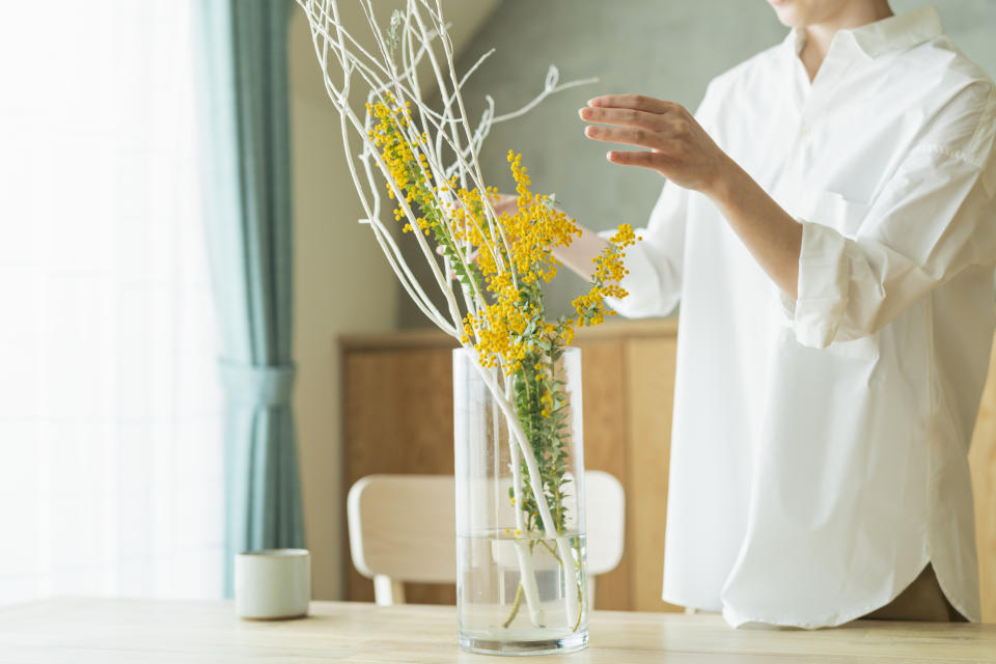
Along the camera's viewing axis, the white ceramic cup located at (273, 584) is 187 centimetres out.
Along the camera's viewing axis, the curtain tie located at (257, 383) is 331 centimetres out.
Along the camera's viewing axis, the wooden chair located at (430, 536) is 236 centimetres out.
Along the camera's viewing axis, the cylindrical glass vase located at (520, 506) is 159 centimetres out.
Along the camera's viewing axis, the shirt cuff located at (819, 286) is 168 centimetres out.
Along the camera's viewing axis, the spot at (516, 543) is 158 centimetres out.
